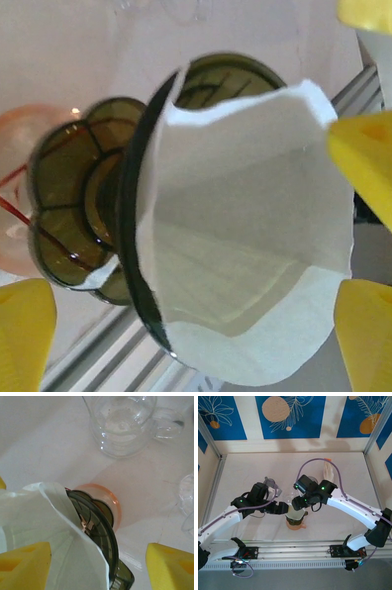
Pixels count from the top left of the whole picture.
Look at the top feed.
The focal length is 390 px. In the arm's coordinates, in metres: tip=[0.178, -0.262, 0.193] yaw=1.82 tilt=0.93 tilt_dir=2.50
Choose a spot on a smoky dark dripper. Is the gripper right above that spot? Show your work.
Smoky dark dripper: at (85, 204)
Going straight down, the gripper lands at: (158, 288)
Error right in the image ~ 0.021 m, after correcting for the viewing angle (in raw pixels, the point is left of the landing spot)
Error up in the image ~ 0.019 m
Image right, in the arm's axes = (cos(yaw), sin(yaw)) = (cos(1.82), sin(1.82)) = (-0.247, 0.969)
Image up, in the arm's axes = (-sin(yaw), cos(yaw)) = (-0.969, -0.247)
Move = error right * image right + error up * image up = 0.021 * (-0.247, 0.969) + 0.019 * (-0.969, -0.247) = (-0.024, 0.016) m
New position = tip + move = (0.178, -0.262) + (-0.024, 0.016) = (0.154, -0.246) m
Distance to move = sqrt((-0.024)**2 + 0.016**2) = 0.029 m
Lined up (within 0.02 m)? 0.029 >= 0.02, so no
